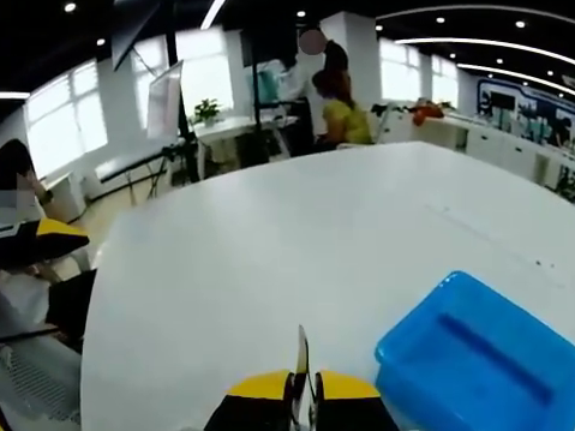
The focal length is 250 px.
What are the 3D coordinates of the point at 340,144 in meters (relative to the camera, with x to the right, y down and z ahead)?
(0.382, -0.531, 1.802)

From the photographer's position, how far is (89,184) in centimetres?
339.9

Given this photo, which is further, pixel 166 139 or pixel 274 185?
pixel 166 139

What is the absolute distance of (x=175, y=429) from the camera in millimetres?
128

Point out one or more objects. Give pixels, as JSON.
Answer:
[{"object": "tweezers", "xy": [300, 383]}]

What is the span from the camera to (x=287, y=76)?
2.24 meters

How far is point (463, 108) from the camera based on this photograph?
4.82m

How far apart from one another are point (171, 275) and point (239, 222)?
15.1cm

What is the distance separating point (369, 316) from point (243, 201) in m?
0.35

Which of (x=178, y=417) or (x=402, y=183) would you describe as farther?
(x=402, y=183)

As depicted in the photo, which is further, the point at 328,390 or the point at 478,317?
the point at 478,317

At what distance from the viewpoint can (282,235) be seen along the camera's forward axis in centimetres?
36.7

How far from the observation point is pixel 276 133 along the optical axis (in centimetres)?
218.3

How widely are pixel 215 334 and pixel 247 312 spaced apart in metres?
0.04

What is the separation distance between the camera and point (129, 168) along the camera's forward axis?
22.32 inches

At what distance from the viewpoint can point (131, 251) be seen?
0.37 meters

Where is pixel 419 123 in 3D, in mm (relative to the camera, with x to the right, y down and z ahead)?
(1494, -1121, 2524)

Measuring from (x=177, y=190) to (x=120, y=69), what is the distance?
4.12 metres
